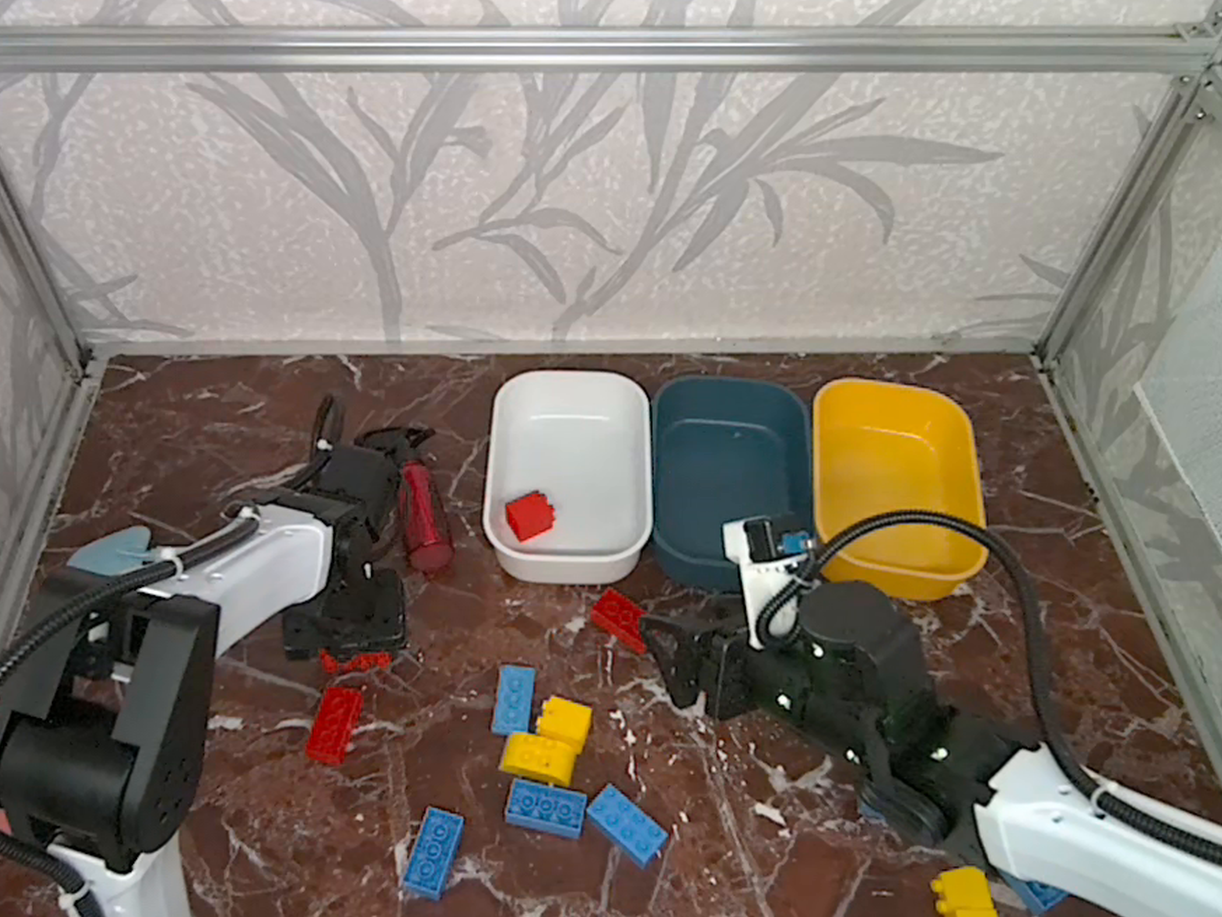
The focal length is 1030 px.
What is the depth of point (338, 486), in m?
0.808
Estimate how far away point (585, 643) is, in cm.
98.7
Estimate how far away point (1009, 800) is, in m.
0.572
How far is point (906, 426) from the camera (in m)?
1.104
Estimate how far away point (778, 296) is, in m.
1.227
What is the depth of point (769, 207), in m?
1.129
